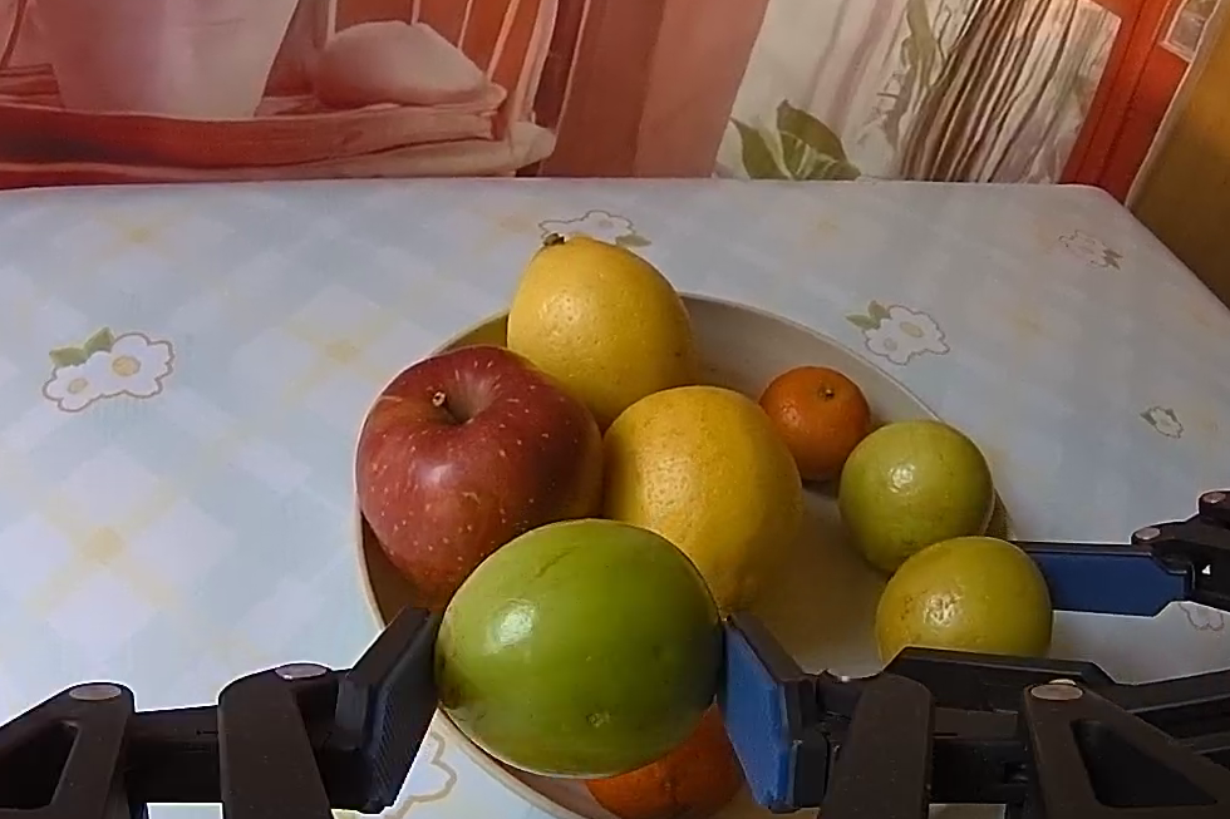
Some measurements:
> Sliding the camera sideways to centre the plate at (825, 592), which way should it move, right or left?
Right.
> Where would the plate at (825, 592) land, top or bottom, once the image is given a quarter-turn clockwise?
Bottom.
